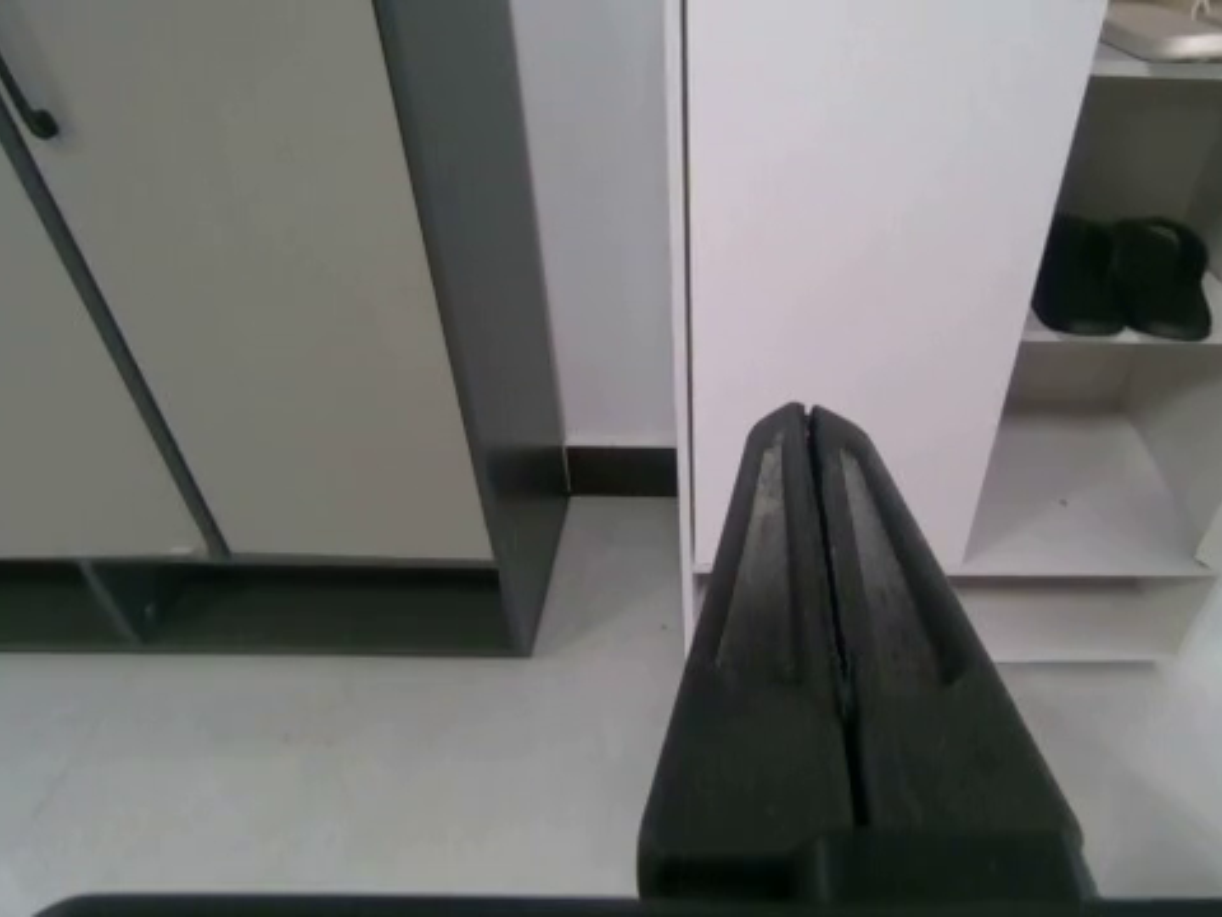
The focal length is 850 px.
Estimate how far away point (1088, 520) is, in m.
0.79
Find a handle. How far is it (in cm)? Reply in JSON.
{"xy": [39, 118], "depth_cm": 50.5}
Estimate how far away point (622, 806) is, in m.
0.73
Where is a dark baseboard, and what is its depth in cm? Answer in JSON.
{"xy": [609, 469], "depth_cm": 99.1}
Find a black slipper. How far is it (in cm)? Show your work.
Location: (1159, 253)
Endpoints: (1111, 280), (1200, 280)
Size in the image = 1200 - 1111 = 89 px
Actual size ≈ 7.2 cm
Distance from the camera = focal length * actual size / size in the image = 850 * 7.2 / 89 = 68.8 cm
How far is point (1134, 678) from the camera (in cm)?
82.9
